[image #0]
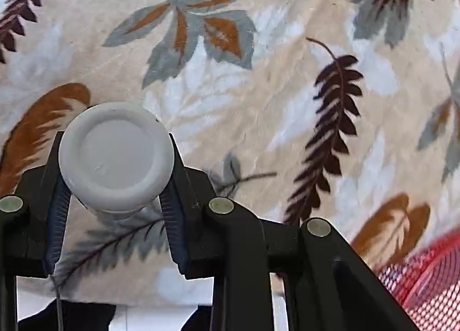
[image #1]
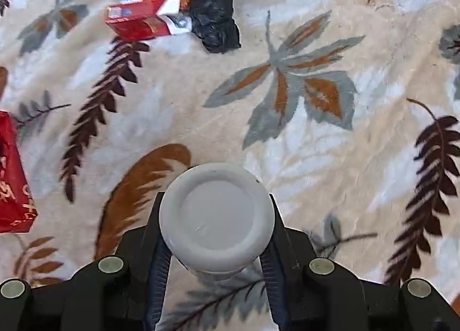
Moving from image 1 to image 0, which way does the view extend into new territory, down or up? down
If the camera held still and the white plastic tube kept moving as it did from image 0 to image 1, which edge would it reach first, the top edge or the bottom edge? the bottom edge
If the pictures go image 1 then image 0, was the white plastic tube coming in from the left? no
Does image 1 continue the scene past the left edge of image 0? yes
